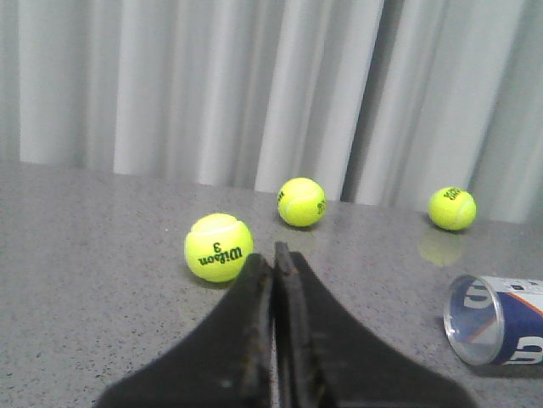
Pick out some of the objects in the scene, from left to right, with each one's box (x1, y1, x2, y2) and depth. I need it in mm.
- yellow tennis ball: [184, 213, 253, 282], 388 mm
- yellow tennis ball: [277, 178, 327, 227], 542 mm
- yellow tennis ball: [428, 187, 477, 230], 615 mm
- blue and white can: [444, 275, 543, 366], 359 mm

